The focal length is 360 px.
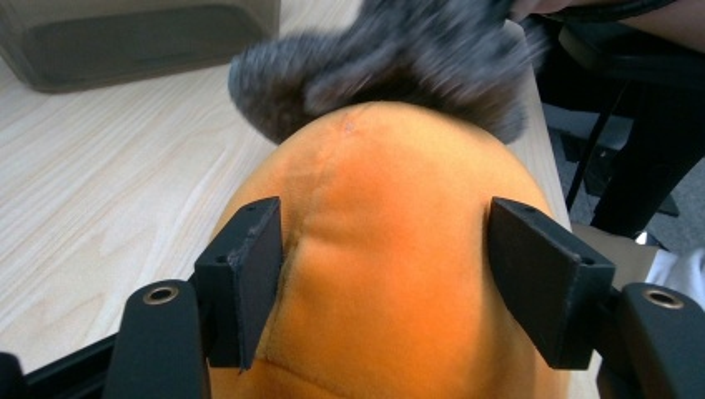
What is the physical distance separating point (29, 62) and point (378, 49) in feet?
0.830

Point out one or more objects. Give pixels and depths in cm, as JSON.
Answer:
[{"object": "orange plush", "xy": [391, 250], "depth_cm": 8.8}]

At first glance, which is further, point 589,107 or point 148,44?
point 589,107

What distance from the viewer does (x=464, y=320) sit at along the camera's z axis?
83 mm

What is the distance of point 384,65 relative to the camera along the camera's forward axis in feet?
0.428

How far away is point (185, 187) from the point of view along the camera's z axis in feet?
0.710

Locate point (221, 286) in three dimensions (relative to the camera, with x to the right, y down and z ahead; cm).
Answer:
(-2.4, 1.6, 6.6)

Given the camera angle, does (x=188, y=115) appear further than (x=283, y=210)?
Yes

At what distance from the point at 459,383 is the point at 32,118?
0.303 metres

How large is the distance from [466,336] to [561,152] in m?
1.511

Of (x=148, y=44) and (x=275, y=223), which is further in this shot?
(x=148, y=44)

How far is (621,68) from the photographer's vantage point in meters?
0.297

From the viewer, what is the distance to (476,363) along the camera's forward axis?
81 millimetres

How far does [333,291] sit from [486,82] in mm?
92

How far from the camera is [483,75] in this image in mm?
127

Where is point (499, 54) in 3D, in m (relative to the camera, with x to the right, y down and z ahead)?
(0.053, -0.053, 0.130)

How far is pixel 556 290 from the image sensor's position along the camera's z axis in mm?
70

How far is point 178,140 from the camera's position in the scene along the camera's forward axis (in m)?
0.243
